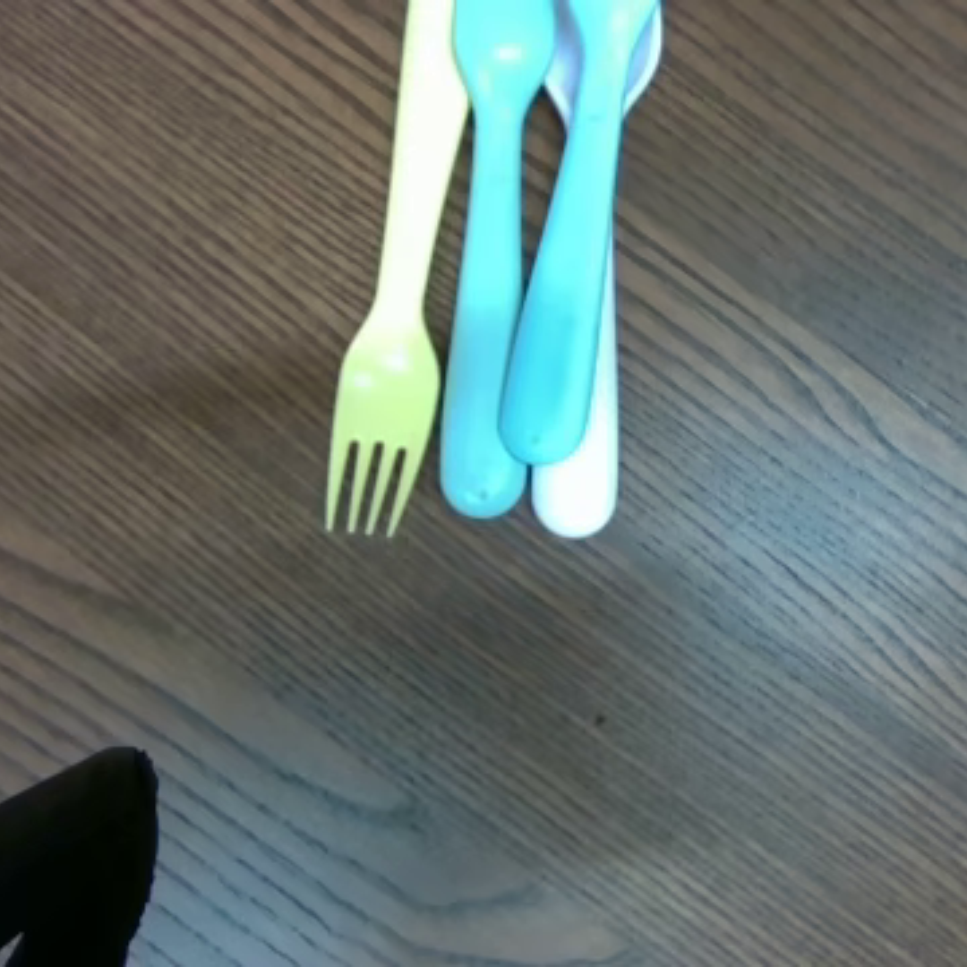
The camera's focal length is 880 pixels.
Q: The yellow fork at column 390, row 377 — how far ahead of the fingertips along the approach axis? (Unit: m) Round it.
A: 0.14 m.
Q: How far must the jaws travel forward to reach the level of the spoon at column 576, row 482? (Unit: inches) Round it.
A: 5 in.
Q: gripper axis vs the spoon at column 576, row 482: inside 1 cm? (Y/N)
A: N.
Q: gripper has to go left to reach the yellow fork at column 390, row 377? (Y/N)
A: Y.
